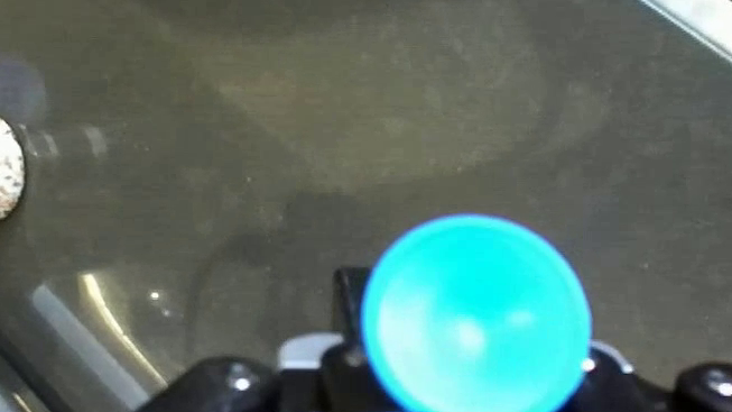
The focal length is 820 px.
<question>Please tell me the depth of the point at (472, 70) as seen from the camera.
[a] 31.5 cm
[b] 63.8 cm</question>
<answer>[a] 31.5 cm</answer>
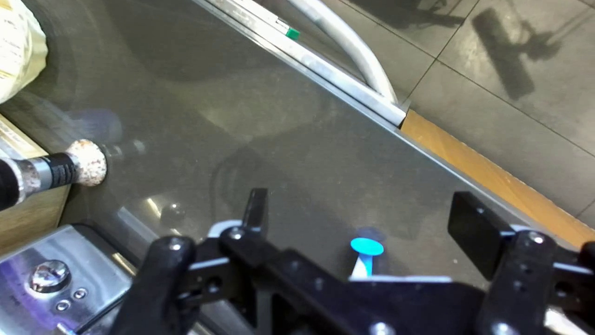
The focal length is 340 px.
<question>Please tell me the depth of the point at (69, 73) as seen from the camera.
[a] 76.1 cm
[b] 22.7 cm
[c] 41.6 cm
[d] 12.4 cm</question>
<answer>[c] 41.6 cm</answer>
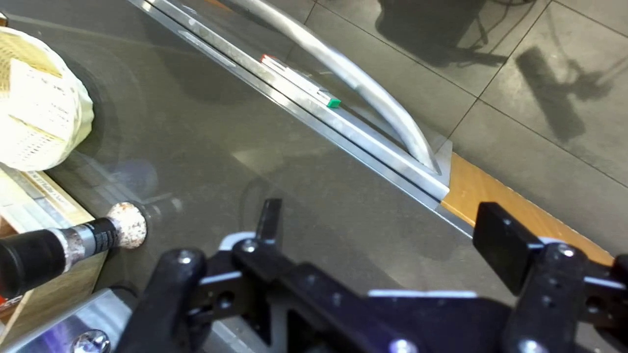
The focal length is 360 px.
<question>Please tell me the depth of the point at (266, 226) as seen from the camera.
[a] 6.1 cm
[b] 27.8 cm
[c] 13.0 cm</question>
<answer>[c] 13.0 cm</answer>
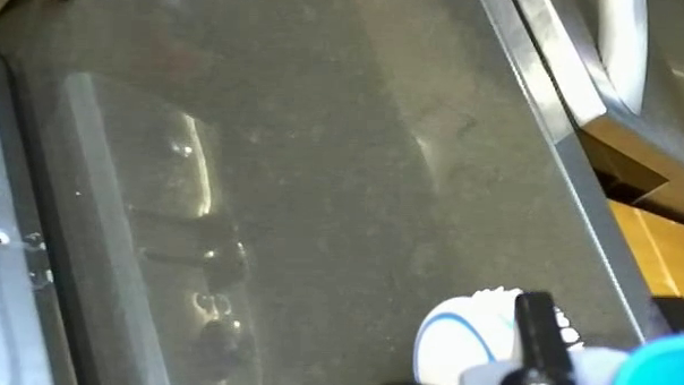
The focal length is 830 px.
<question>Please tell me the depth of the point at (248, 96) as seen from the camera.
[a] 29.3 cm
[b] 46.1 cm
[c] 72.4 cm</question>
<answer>[b] 46.1 cm</answer>
